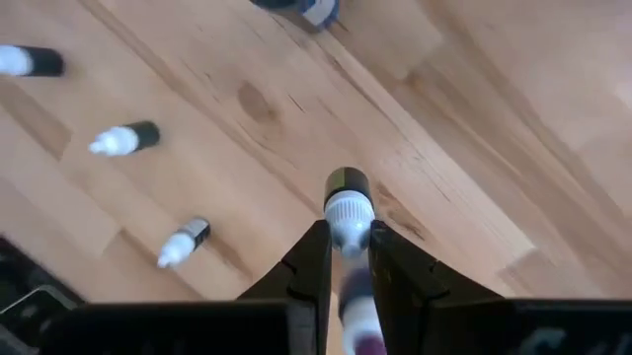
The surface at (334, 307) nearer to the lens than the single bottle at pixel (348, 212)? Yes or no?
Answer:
No
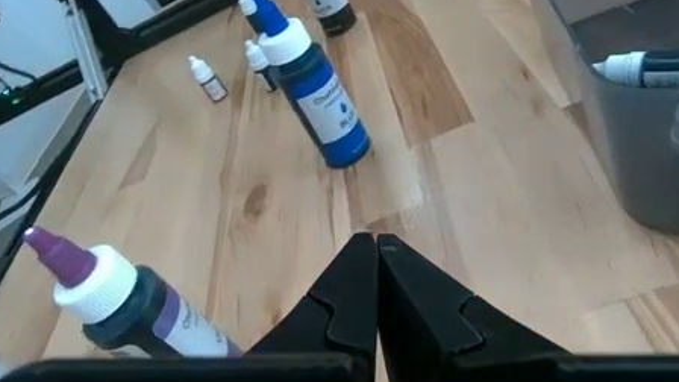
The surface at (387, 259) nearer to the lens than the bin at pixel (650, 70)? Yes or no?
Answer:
Yes
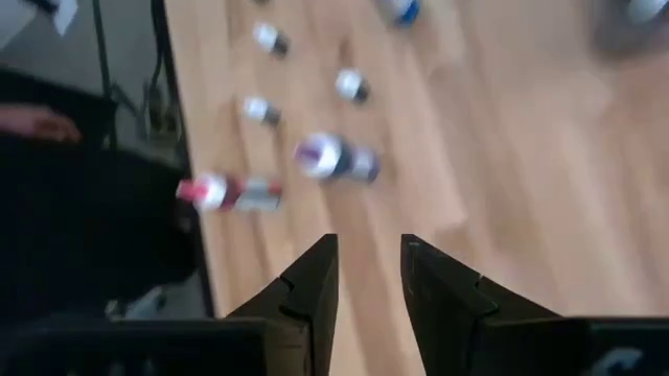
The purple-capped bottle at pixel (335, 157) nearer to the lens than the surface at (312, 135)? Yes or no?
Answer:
Yes
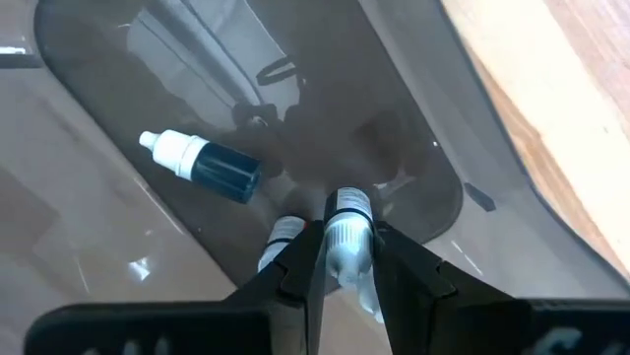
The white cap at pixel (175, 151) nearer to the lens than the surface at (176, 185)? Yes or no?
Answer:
Yes
